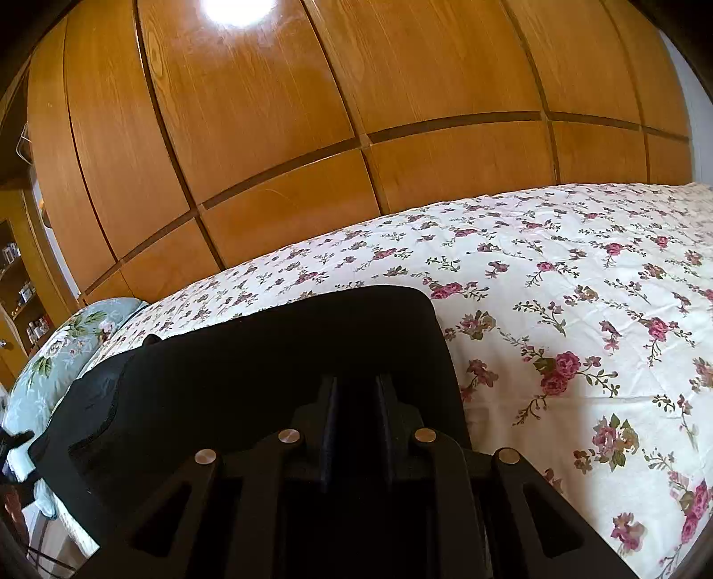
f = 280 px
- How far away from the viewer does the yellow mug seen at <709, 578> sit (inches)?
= yellow mug not visible
- For this image, determine the depth of pixel <341, 83>. Answer in inches.
= 15.0
